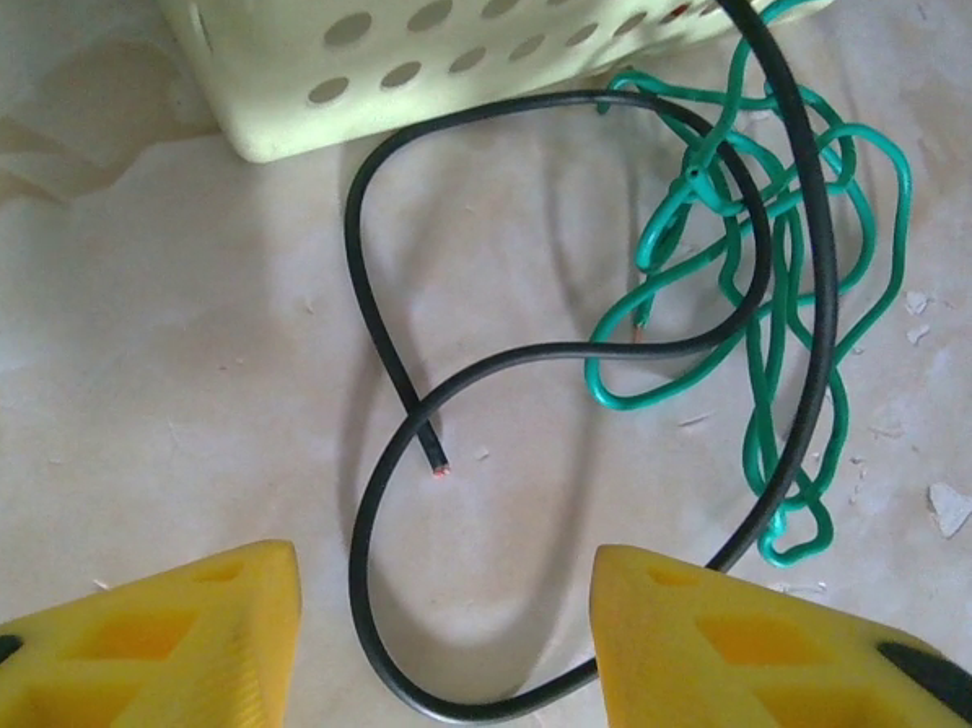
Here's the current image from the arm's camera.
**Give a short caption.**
Loose wires on a worn floor

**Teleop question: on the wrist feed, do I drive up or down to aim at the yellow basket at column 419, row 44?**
To point right at the yellow basket at column 419, row 44, the image-frame shift for the gripper is up.

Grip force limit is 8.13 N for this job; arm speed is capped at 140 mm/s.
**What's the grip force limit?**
8.13 N

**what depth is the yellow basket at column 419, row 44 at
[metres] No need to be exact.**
The distance from the camera to the yellow basket at column 419, row 44 is 0.11 m.

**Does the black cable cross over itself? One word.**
Yes

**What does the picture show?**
A yellow two-fingered gripper is open above a worn, pale surface with a looped black cable, a tangled green wire and part of a pale plastic basket with holes.

